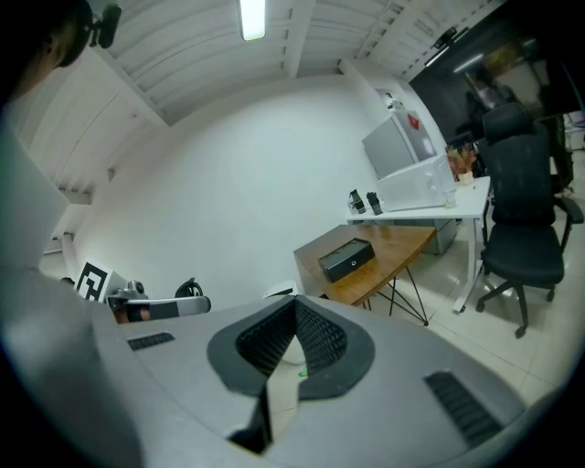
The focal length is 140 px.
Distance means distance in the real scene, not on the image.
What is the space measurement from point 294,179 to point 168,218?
1.39 meters

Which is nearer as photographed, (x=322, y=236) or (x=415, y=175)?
(x=415, y=175)

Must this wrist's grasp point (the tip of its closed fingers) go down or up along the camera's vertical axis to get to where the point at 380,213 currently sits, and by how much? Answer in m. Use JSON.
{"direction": "up", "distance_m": 0.192}

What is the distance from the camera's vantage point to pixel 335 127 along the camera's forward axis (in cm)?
138.2

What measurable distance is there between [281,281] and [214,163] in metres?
1.40

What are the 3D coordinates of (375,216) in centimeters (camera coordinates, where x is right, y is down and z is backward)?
(67.4, -11.9, -104.9)

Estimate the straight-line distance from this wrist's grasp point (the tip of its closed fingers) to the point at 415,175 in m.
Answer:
0.94

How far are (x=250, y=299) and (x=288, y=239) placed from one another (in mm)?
746

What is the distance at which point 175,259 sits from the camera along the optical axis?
1185mm

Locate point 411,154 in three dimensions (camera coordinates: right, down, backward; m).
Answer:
(1.047, -0.681, -0.913)

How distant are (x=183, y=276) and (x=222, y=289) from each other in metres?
0.46

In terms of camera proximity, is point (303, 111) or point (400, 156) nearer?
point (400, 156)

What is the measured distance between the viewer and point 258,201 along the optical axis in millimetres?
1299

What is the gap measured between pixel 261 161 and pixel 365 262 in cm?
127.3

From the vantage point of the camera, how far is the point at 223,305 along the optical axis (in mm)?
1286

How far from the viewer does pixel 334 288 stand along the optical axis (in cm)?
54.1

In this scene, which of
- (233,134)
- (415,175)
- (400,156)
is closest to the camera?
(415,175)

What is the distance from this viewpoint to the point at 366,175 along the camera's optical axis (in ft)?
4.81

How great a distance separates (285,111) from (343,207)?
50.60 inches

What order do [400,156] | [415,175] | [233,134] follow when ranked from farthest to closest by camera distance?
1. [233,134]
2. [400,156]
3. [415,175]

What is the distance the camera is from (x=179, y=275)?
1199 millimetres

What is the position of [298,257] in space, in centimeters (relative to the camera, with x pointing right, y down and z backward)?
(3.7, 22.4, -113.9)

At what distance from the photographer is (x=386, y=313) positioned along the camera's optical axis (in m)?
0.94

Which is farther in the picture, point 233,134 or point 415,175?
point 233,134

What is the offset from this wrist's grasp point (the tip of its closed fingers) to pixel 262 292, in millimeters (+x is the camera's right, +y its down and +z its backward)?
(-317, 587, -1240)

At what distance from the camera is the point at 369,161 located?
1463 millimetres

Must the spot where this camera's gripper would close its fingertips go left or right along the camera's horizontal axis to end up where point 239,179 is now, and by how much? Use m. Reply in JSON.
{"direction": "left", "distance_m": 0.532}
